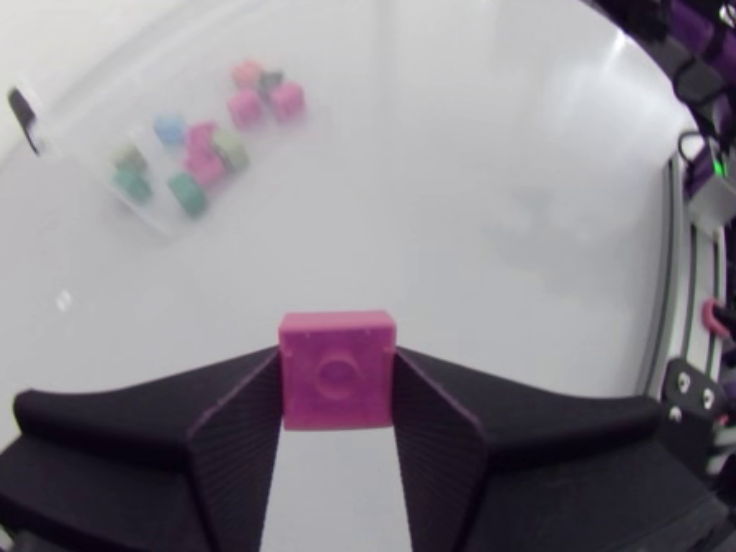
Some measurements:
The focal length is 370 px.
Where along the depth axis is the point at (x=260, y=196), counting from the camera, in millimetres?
328

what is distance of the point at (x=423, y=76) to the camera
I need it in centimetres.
40.3

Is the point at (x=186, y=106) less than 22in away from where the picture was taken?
yes

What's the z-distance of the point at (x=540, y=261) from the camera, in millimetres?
303

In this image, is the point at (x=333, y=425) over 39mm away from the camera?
yes

